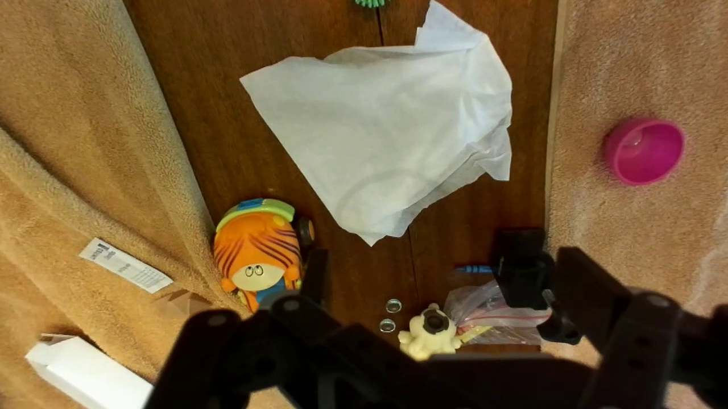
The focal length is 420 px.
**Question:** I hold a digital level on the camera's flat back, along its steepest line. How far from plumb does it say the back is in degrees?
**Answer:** 59°

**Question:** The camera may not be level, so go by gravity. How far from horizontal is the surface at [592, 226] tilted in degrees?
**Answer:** 2°

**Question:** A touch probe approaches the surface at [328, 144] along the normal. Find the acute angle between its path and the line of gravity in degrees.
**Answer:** 6°

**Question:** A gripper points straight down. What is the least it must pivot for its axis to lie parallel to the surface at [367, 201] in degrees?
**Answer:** 70°

